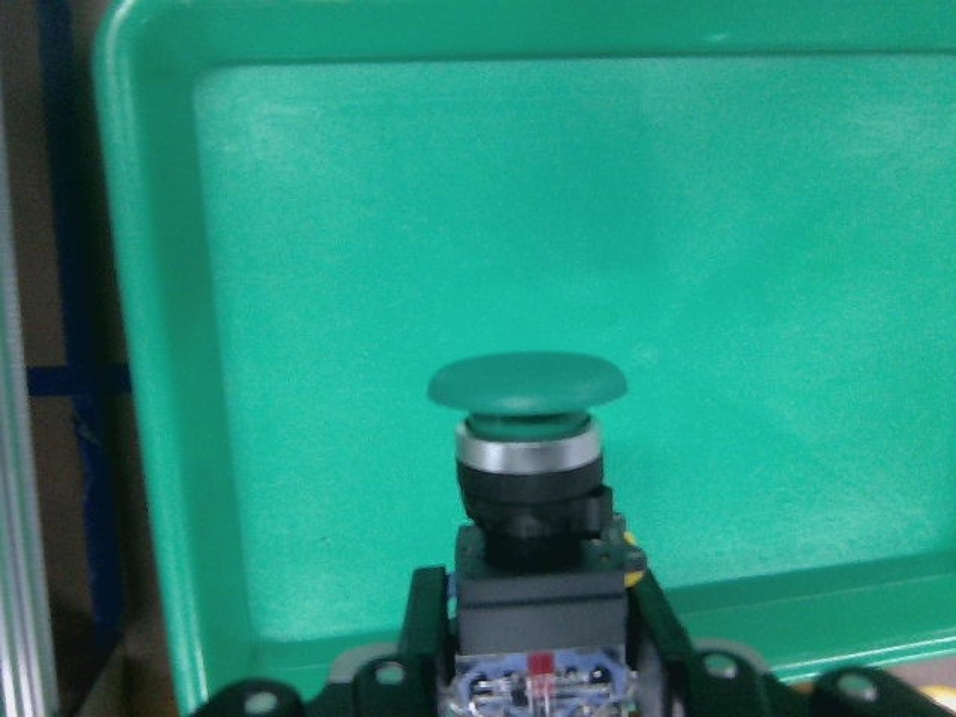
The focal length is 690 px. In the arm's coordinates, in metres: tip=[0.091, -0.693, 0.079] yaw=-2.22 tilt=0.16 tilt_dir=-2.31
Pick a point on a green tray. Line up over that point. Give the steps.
Green tray: at (698, 194)
Where the gripper would land: (532, 608)
Gap right in the image ≈ 0.078 m
Gap up in the image ≈ 0.102 m
Image right, in the arm's axes = (cos(yaw), sin(yaw)) = (cos(-2.22), sin(-2.22)) = (-0.605, -0.797)
Image up, in the arm's axes = (-sin(yaw), cos(yaw)) = (0.797, -0.605)
Move = gap right * image right + gap up * image up = 0.078 * (-0.605, -0.797) + 0.102 * (0.797, -0.605) = (0.034, -0.124) m
Goal = tip + move = (0.091, -0.693) + (0.034, -0.124) = (0.125, -0.817) m
Distance to move = sqrt(0.034^2 + (-0.124)^2) = 0.129 m
Lined up already (within 0.02 m)? 0.129 >= 0.02, so no
